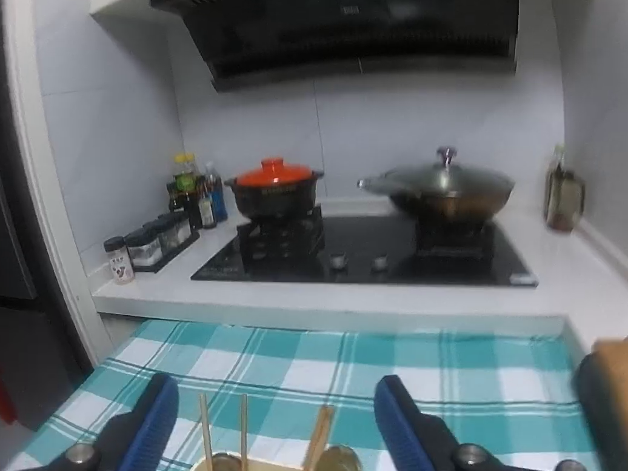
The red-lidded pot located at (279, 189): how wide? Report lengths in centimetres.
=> I'd estimate 20.3 cm.
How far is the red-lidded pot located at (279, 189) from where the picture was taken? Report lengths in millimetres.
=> Maybe 844 mm.
